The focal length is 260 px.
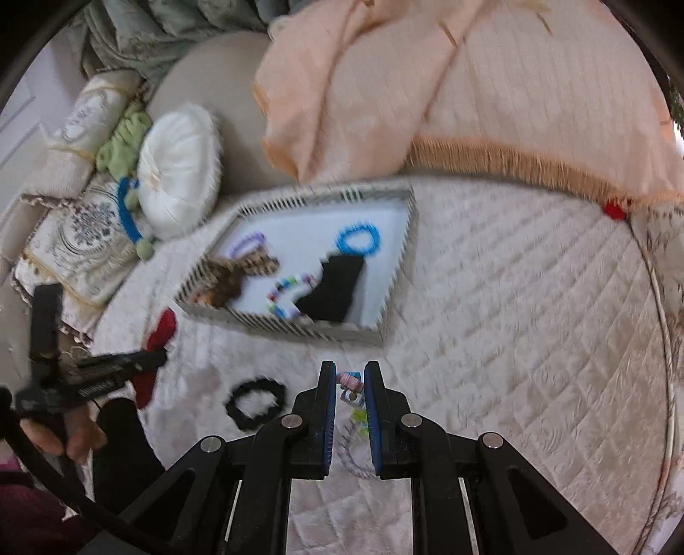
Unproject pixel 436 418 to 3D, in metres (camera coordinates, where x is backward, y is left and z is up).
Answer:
(-0.188, -0.074, -0.092)

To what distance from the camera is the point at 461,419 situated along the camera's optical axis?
0.181 meters

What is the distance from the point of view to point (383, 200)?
1.179 ft

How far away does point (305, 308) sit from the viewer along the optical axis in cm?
25.5

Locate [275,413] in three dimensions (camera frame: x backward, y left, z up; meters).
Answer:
(-0.220, 0.063, -0.100)

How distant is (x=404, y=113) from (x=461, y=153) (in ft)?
0.347

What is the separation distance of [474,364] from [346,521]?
0.169 metres

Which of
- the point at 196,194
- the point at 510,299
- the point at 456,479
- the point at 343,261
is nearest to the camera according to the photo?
the point at 456,479

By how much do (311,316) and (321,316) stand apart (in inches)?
0.41

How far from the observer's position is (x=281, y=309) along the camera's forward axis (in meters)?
0.306

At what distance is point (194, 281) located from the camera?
1.256 feet

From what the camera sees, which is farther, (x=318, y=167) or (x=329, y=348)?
(x=318, y=167)

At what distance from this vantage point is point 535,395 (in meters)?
0.167

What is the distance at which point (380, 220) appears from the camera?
357mm

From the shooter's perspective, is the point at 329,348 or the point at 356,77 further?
the point at 356,77

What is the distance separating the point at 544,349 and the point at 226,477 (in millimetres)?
250

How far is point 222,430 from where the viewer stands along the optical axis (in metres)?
0.232
